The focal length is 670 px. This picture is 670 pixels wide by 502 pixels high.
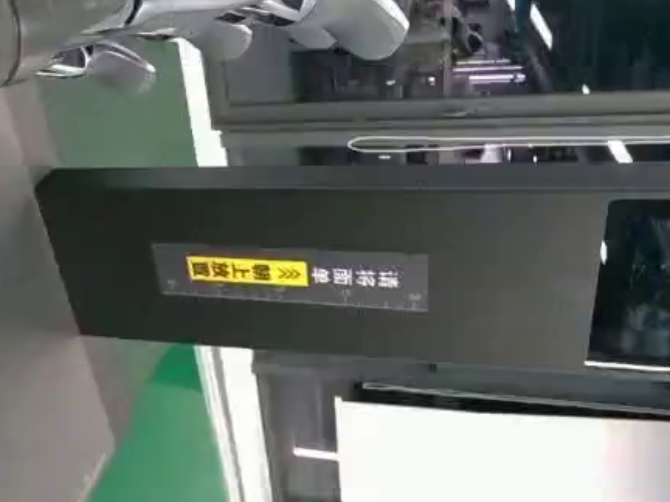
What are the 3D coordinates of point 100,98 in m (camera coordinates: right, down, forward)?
(-0.247, -0.161, 0.666)

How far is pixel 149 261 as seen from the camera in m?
0.52

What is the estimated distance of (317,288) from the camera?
0.51 meters

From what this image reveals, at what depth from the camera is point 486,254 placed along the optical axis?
476 mm

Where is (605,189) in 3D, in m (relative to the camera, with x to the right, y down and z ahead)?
(0.164, -0.039, 0.439)

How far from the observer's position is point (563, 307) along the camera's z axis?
487 millimetres

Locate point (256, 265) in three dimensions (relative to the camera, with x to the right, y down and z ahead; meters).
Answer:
(-0.061, 0.011, 0.508)

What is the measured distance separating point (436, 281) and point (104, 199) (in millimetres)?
257

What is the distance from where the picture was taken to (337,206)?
47.2cm

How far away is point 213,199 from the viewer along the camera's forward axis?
0.48 meters

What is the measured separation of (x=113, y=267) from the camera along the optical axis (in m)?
0.53

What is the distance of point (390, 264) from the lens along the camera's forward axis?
0.49m

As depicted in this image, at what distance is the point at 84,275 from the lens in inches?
21.29
